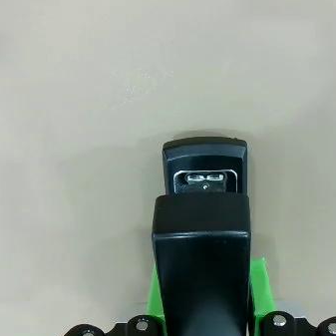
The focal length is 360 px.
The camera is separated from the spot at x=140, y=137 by 15.1 cm.
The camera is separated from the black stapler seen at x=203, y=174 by 13.9 cm.
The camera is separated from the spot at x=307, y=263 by 15.9 cm.
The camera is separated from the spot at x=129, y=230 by 16.7 cm.
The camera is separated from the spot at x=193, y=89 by 14.0 cm.
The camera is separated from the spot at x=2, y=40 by 14.4 cm.
